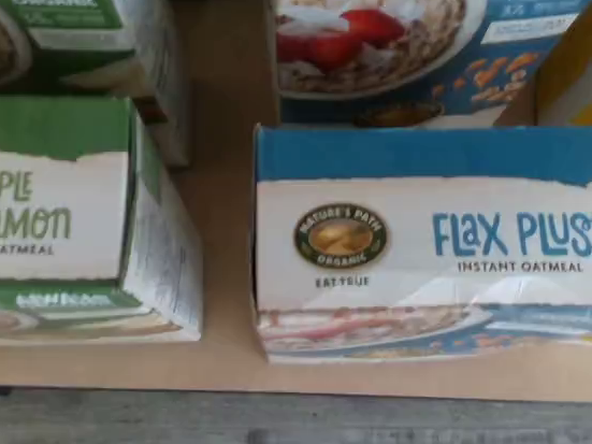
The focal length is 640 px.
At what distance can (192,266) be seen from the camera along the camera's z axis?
1.139 feet

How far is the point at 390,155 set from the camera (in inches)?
8.27

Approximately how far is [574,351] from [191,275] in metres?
0.239

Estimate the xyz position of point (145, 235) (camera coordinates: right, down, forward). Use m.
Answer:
(-0.052, 0.005, 0.226)

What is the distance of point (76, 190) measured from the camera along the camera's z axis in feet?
0.680

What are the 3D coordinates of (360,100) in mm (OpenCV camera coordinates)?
(32, -59, 318)

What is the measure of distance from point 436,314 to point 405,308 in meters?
0.017

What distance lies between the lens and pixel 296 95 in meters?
0.310

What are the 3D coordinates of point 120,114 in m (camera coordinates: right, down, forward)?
(-0.057, -0.035, 0.213)

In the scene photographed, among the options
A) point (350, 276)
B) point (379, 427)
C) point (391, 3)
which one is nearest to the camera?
point (350, 276)

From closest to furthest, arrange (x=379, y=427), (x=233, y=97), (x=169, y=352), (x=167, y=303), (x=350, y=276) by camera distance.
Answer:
(x=350, y=276)
(x=167, y=303)
(x=169, y=352)
(x=233, y=97)
(x=379, y=427)

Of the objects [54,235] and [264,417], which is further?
[264,417]

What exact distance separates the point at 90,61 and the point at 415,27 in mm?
137

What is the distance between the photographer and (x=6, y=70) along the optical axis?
29.2 centimetres

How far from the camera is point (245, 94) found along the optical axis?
428 mm

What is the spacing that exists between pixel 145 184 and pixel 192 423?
0.282 metres

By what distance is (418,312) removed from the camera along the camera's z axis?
20.5cm

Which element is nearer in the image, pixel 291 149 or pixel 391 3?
pixel 291 149

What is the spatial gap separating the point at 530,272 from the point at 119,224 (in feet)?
0.422

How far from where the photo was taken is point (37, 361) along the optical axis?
15.41 inches

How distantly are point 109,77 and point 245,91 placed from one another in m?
0.144

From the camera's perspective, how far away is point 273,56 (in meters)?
0.292

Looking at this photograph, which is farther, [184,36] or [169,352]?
[184,36]
